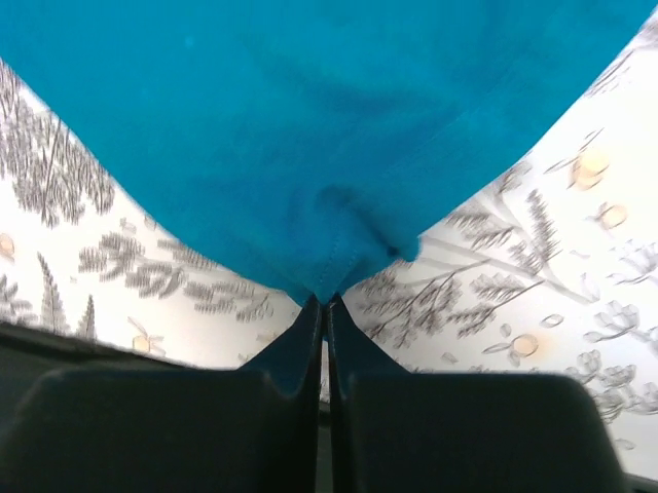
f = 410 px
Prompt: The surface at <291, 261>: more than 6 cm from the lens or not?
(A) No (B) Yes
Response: B

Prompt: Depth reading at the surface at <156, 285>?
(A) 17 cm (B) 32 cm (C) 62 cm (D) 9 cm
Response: A

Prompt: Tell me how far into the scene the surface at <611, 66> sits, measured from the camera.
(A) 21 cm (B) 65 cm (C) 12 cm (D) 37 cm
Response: C

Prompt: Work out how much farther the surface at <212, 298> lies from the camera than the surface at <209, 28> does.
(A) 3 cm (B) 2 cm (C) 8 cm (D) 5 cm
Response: A

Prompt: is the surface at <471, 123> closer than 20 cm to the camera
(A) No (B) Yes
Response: B

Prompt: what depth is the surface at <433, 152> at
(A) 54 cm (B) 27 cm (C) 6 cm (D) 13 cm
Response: D

